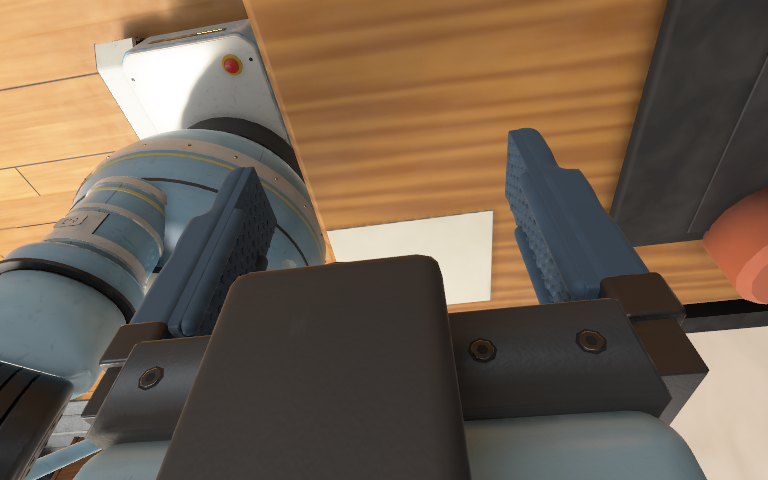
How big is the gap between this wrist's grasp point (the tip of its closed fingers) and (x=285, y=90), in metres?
0.301

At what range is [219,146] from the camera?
2.521ft

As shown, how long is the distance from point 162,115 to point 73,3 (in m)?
0.381

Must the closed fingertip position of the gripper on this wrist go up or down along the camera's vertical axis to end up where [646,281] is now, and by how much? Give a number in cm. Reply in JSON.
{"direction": "down", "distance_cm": 3.2}

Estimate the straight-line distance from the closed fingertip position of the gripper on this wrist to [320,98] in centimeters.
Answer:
29.3

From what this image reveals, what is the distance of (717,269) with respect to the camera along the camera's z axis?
0.586 m

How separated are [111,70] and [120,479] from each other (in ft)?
4.072

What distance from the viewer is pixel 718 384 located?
63.67 inches

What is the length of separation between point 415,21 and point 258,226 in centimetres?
30.3

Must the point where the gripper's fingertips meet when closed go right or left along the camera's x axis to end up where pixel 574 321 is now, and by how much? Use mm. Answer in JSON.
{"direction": "right", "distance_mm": 34}

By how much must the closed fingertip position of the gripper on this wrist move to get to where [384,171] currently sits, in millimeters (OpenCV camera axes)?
(1, -58, 316)

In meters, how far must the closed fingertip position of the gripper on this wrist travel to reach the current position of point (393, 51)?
0.277

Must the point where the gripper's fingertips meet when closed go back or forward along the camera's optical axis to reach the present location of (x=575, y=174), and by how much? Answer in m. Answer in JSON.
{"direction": "back", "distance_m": 0.041}

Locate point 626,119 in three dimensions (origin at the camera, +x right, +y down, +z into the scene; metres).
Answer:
(0.263, -0.131, 0.431)

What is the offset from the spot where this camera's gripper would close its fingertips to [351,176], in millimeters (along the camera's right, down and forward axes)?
(-38, -52, 321)

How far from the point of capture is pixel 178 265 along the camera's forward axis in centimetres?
11.3

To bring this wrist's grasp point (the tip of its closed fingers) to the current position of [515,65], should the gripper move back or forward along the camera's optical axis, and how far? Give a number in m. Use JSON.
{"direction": "forward", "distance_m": 0.237}

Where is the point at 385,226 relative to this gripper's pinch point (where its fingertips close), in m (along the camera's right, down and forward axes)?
(0.003, 0.006, 0.369)

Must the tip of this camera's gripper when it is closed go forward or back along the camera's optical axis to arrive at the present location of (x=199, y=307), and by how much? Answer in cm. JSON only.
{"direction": "back", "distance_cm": 5.4}

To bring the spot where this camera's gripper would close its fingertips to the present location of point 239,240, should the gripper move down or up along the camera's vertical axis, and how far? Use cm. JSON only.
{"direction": "down", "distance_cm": 2.4}
